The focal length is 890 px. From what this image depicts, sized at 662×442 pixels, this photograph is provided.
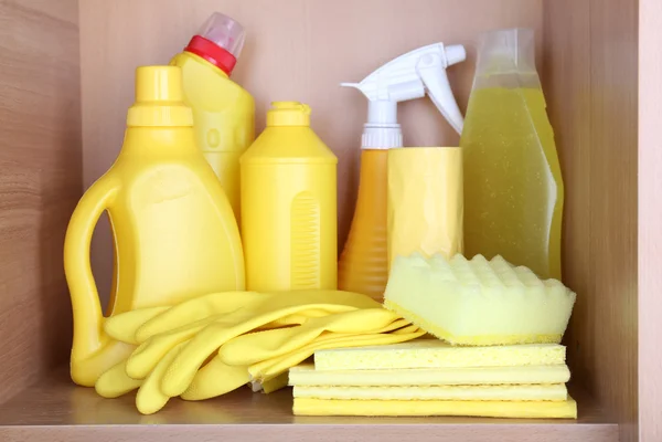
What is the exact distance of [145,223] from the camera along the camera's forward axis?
75 centimetres

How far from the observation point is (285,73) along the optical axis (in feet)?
3.05

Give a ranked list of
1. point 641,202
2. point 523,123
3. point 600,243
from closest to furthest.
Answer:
point 641,202 < point 600,243 < point 523,123

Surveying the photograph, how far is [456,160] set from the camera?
765 millimetres

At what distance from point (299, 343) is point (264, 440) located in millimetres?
78

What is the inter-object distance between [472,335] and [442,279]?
46mm

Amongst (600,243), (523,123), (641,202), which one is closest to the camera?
(641,202)

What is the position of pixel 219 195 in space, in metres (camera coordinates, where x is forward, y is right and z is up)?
(0.78, -0.10, 0.02)

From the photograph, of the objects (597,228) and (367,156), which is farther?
(367,156)

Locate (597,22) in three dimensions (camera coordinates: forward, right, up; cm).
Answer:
(68, 20, 15)

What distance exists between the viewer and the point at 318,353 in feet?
2.12

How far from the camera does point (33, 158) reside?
0.76 meters

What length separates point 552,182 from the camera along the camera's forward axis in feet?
2.59

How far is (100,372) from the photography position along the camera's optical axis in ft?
2.39

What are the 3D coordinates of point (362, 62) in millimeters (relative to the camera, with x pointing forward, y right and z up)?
(926, 33, 165)

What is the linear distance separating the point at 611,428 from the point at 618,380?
0.03 m

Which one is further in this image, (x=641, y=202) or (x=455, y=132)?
(x=455, y=132)

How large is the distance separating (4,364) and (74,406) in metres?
0.06

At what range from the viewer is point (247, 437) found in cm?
62

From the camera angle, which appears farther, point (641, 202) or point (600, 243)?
point (600, 243)

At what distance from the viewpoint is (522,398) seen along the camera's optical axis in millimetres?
627

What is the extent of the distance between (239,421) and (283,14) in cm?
46

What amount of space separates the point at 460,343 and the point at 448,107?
319mm
